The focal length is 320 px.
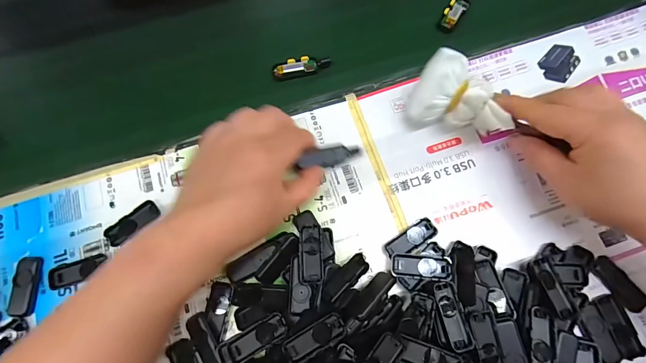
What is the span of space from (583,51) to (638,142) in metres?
0.157

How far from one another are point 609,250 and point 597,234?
0.015 m

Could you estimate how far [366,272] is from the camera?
264 millimetres

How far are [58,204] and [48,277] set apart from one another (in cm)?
6.3

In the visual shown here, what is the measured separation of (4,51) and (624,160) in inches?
24.49

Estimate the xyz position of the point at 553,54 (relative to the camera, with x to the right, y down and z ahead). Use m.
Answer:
(0.225, -0.124, 0.314)

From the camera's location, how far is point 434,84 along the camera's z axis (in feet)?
0.858

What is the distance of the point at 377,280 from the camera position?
0.835 feet

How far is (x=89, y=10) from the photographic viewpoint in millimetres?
468

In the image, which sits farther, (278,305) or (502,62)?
(502,62)

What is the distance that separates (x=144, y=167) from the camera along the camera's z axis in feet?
0.955

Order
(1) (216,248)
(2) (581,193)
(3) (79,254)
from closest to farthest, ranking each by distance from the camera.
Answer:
1. (1) (216,248)
2. (2) (581,193)
3. (3) (79,254)

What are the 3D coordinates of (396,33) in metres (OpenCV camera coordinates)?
(0.137, -0.274, 0.596)

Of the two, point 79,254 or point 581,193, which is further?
point 79,254

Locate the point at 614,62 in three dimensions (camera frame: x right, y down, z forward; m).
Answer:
(0.282, -0.115, 0.313)

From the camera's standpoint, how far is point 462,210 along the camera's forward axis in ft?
0.917

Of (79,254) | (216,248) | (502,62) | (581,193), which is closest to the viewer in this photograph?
(216,248)

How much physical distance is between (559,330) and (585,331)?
28 mm

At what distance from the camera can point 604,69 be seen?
12.29 inches

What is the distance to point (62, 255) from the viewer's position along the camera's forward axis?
0.886 ft

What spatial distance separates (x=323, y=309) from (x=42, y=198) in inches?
10.33

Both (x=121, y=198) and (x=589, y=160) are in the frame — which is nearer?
(x=589, y=160)

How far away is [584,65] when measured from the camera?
0.312 metres
